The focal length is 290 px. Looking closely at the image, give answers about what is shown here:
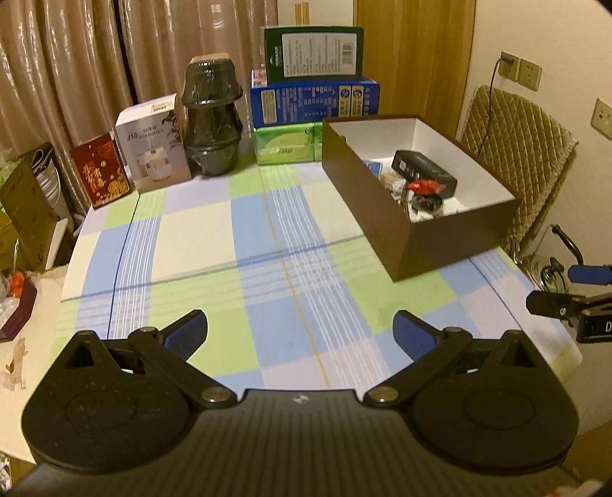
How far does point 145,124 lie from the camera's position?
1.591 ft

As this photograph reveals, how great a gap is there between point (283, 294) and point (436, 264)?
0.783 ft

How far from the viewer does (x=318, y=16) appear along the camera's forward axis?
0.77 m

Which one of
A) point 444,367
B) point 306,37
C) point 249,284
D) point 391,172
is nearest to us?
point 444,367

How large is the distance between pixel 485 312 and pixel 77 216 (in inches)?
77.15

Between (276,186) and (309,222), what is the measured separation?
0.13 metres

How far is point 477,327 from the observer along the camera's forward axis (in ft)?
1.10

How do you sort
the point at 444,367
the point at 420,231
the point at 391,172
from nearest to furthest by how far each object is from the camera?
the point at 444,367 < the point at 420,231 < the point at 391,172

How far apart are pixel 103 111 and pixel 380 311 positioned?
1632mm

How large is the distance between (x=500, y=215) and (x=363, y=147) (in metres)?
0.35

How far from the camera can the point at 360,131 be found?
0.59 metres

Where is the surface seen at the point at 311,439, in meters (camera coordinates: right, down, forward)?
(0.002, 0.039, 0.047)

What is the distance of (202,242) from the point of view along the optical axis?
1.561 feet

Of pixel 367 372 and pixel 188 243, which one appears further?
pixel 188 243

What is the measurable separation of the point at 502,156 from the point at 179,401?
1.03 meters

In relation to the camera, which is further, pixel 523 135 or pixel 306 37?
pixel 523 135

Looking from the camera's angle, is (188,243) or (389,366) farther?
(188,243)

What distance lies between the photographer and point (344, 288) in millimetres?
404

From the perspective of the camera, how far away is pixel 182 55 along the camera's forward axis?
3.732ft

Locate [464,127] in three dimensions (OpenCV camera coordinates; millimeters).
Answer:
(602, -426, 859)

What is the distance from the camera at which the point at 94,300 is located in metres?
0.38

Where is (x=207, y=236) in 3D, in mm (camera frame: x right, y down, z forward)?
(-164, -12, 486)

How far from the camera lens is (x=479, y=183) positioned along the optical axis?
1.511ft
